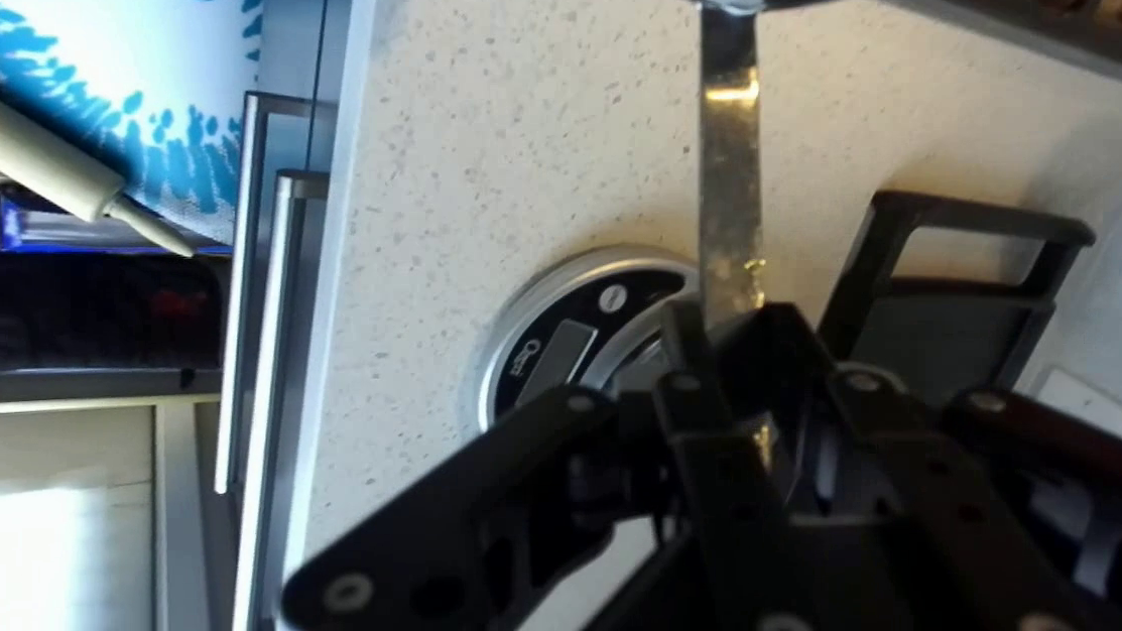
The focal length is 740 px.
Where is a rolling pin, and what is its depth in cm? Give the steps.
Location: (32, 142)
Endpoints: (44, 197), (76, 147)
Apparent size = sqrt((76 - 44)**2 + (197 - 147)**2) = 59 px
Physical size ~ 6.2 cm
Distance from the camera = focal length * physical size / apparent size = 740 * 6.2 / 59 = 77.8 cm
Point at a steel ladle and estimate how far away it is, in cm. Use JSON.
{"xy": [731, 157], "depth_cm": 16.6}
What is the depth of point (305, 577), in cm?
8.4
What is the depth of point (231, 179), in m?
0.866
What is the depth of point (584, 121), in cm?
34.4
